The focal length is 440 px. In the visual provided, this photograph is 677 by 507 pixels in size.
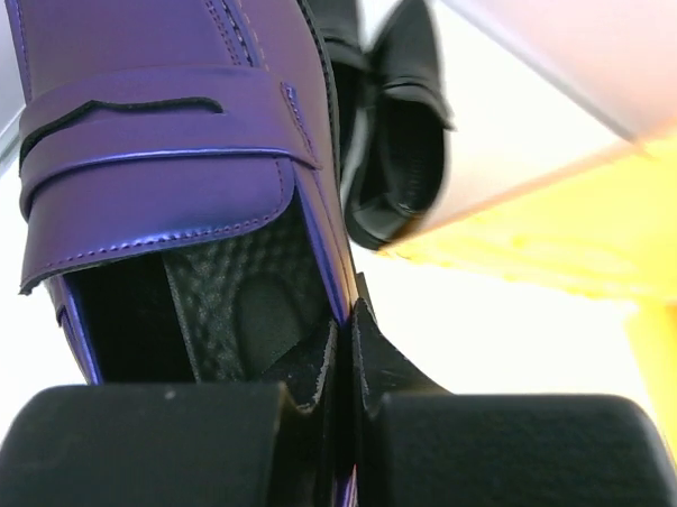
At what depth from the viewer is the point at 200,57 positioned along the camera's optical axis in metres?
0.126

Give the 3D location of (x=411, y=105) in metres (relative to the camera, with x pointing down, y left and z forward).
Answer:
(-0.143, -0.071, 0.425)

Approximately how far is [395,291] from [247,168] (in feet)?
1.262

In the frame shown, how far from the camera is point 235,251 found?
0.165 meters

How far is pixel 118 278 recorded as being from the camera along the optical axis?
15.8cm

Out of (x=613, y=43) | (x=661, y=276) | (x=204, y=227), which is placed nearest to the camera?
(x=204, y=227)

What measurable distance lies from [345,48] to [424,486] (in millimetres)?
444

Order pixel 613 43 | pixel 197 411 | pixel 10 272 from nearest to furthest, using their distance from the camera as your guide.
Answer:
pixel 197 411 < pixel 10 272 < pixel 613 43

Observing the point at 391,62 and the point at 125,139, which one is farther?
the point at 391,62

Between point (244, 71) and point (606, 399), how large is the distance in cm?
12.1

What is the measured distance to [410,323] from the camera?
48.4 centimetres

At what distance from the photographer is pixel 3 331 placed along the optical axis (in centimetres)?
37.1

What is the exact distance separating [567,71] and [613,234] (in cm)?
36.4

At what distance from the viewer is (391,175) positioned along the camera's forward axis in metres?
0.399

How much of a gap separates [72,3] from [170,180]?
7.0 centimetres

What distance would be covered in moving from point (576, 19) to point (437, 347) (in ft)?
1.417

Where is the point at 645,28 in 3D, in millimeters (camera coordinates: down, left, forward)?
(-262, -357, 499)

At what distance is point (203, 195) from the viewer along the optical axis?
0.367ft

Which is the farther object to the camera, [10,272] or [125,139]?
[10,272]

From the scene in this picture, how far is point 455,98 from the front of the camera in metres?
0.558

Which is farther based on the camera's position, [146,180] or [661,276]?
[661,276]

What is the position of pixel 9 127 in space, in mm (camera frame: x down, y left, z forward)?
(-116, 302, 407)

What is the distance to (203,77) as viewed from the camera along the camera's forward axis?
0.121 m
